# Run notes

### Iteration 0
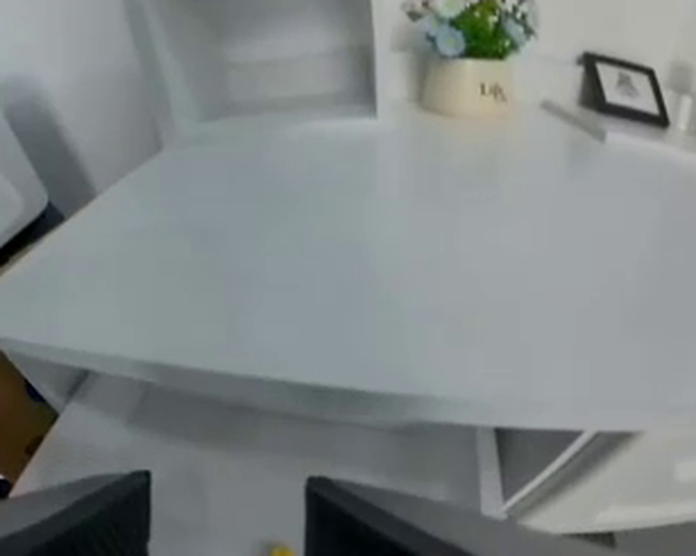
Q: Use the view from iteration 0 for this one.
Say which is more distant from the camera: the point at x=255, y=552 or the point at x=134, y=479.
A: point at x=255, y=552

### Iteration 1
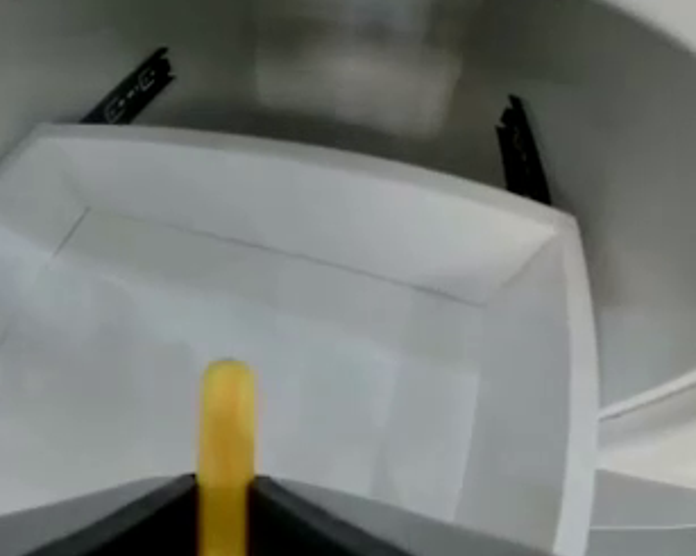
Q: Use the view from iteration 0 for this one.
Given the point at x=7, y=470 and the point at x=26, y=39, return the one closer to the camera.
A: point at x=7, y=470
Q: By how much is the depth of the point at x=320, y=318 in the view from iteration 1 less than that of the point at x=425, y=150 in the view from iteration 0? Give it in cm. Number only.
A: 12.8
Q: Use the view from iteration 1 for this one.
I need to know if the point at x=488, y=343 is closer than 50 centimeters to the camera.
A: Yes
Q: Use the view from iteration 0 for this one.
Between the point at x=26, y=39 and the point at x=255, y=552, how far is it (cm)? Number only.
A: 101.9
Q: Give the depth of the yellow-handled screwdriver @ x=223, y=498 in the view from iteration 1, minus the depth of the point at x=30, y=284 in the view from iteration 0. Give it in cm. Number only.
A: -7.8
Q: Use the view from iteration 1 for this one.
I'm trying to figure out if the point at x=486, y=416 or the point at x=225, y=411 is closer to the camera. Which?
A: point at x=225, y=411
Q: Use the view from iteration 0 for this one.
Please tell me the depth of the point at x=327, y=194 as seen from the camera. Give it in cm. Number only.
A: 25.6
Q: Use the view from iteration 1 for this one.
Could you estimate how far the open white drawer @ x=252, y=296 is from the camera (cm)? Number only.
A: 21.2
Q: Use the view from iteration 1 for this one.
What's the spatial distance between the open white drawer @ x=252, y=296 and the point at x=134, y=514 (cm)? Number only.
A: 15.9
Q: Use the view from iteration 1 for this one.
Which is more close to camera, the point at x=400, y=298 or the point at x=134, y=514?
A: point at x=134, y=514
